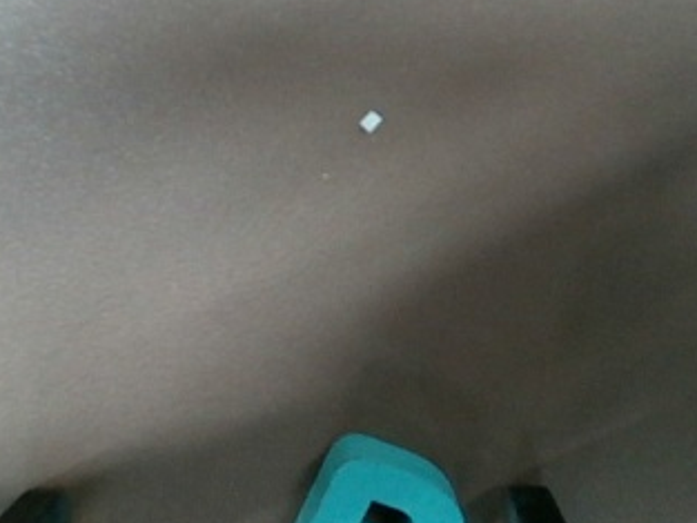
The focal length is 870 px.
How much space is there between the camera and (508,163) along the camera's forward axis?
0.438ft

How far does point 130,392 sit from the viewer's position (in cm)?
14.2

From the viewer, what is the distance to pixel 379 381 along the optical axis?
0.144 m

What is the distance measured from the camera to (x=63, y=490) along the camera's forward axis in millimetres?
147

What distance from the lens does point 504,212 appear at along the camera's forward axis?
0.446ft

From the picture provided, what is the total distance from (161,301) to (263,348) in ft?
0.059

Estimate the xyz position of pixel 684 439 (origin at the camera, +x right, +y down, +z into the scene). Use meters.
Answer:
(0.057, 0.030, 0.150)

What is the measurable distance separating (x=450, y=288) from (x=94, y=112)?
0.202 ft

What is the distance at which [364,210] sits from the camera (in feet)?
0.441

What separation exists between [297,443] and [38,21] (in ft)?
0.257

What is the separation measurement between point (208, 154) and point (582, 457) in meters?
0.081

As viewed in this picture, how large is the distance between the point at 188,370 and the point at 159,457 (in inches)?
0.65

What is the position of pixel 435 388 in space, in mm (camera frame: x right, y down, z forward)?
(14, 21, 145)

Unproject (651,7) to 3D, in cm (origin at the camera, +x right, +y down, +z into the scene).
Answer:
(4.6, -3.8, 12.7)

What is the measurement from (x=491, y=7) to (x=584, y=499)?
8.5 centimetres

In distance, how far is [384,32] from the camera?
0.126m

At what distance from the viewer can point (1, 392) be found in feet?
0.461

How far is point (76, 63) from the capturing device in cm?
12.5
